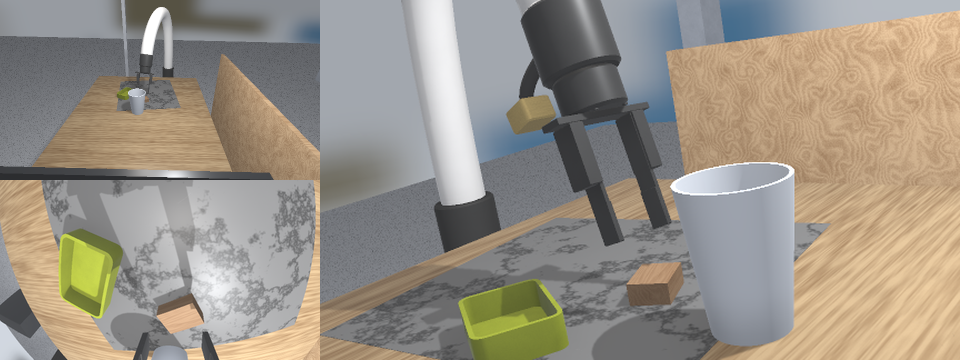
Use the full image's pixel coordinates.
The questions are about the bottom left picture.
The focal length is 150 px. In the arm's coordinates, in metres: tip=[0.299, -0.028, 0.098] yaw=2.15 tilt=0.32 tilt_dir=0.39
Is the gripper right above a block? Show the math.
Block: at (180, 314)
Where the gripper would land: (176, 317)
Offset right in the picture: about 0.004 m
Offset up in the picture: about 0.004 m
Picture right, in the arm's axes = (cos(yaw), sin(yaw)) = (cos(2.15), sin(2.15)) = (-0.547, 0.837)
Picture up, in the arm's axes = (-sin(yaw), cos(yaw)) = (-0.837, -0.547)
Move = offset right * picture right + offset up * picture up = 0.004 * (-0.547, 0.837) + 0.004 * (-0.837, -0.547) = (-0.006, 0.001) m
New position = tip + move = (0.299, -0.028) + (-0.006, 0.001) = (0.293, -0.027) m
Distance to move = sqrt((-0.006)^2 + 0.001^2) = 0.006 m
Lined up (within 0.02 m)? 0.006 < 0.02, so yes
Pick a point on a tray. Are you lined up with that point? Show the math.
Tray: at (88, 270)
Where the gripper would land: (176, 317)
Offset right in the picture: about -0.113 m
Offset up in the picture: about 0.050 m
Picture right, in the arm's axes = (cos(yaw), sin(yaw)) = (cos(2.15), sin(2.15)) = (-0.547, 0.837)
Picture up, in the arm's axes = (-sin(yaw), cos(yaw)) = (-0.837, -0.547)
Move = offset right * picture right + offset up * picture up = -0.113 * (-0.547, 0.837) + 0.050 * (-0.837, -0.547) = (0.020, -0.122) m
New position = tip + move = (0.299, -0.028) + (0.020, -0.122) = (0.319, -0.150) m
Distance to move = sqrt(0.020^2 + (-0.122)^2) = 0.124 m
Lined up (within 0.02 m)? 0.124 >= 0.02, so no
